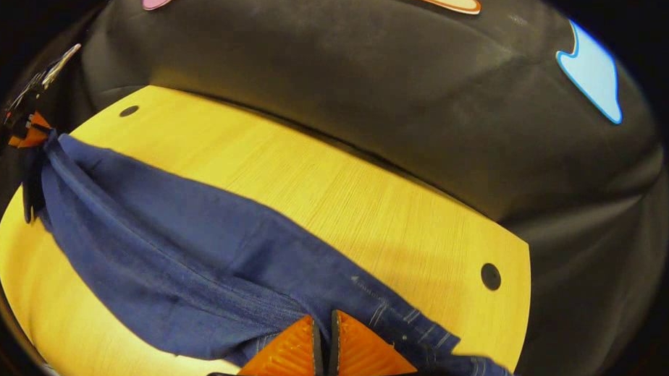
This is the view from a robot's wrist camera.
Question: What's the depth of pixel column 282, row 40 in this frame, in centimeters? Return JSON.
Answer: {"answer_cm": 24.9}

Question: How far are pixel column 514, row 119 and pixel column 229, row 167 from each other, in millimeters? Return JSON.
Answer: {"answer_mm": 391}

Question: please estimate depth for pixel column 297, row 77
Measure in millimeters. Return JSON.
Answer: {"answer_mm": 300}

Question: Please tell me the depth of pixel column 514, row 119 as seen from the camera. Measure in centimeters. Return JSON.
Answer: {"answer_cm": 22.1}

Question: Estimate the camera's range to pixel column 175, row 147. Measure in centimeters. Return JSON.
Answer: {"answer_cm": 31.0}

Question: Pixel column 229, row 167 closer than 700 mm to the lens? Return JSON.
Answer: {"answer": true}

